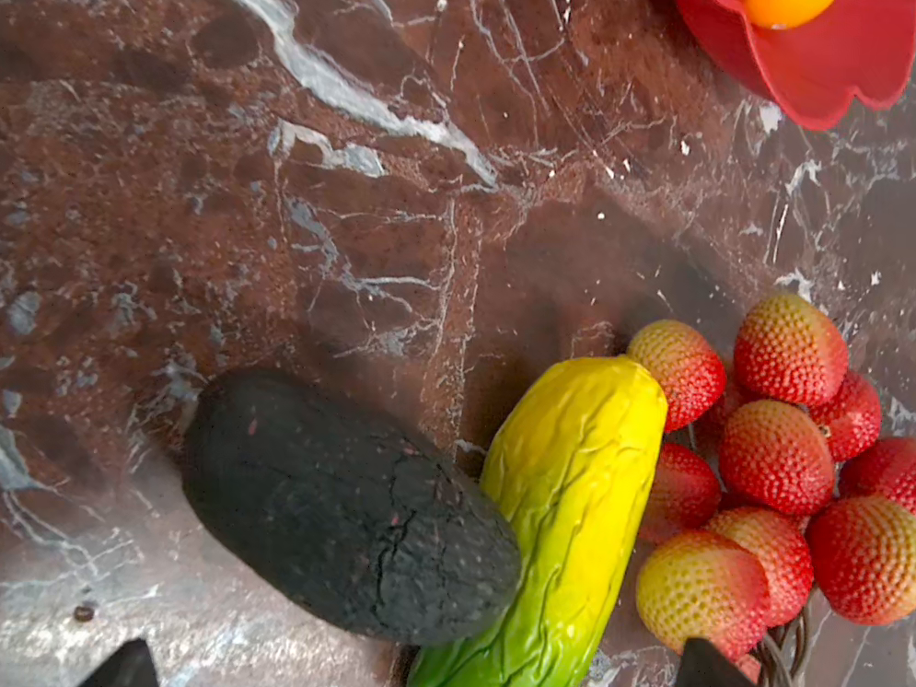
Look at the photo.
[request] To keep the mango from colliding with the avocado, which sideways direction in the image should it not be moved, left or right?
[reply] Left
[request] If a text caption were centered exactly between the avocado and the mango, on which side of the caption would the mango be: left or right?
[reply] Right
